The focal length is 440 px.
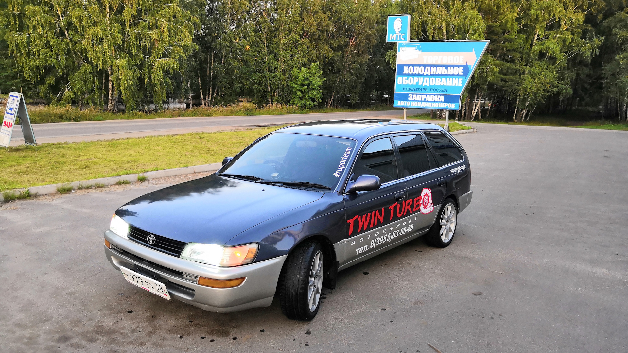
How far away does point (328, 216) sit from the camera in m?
3.90

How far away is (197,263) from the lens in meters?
3.27

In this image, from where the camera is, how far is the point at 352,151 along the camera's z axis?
14.7 ft

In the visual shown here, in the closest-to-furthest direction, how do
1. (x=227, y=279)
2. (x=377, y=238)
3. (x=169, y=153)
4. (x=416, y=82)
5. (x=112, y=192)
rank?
(x=227, y=279)
(x=377, y=238)
(x=112, y=192)
(x=169, y=153)
(x=416, y=82)

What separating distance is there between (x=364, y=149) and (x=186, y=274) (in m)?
2.19

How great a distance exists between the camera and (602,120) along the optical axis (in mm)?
43188

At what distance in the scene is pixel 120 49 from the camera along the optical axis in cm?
2756

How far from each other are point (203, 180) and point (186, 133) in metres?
13.6

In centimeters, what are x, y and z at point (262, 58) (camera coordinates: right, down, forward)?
(-500, -1147, 4316)

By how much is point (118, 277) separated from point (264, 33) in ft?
133

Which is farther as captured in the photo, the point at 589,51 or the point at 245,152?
the point at 589,51

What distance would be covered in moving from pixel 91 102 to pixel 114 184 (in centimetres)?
2226

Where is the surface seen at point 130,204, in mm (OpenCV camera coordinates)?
(-1687, 254, 4086)

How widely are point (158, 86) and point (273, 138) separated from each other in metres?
25.7

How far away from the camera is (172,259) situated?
334 cm

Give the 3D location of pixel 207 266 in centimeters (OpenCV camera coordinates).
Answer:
(-78, 66, 324)

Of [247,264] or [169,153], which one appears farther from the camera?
[169,153]

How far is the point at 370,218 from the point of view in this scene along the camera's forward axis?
4.43 meters

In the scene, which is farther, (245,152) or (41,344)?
(245,152)

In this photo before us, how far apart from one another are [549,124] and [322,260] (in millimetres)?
43111

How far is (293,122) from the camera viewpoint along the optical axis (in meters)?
26.3

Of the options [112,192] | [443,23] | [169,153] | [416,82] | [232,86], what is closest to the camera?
[112,192]

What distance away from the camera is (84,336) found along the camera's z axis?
3.39 meters
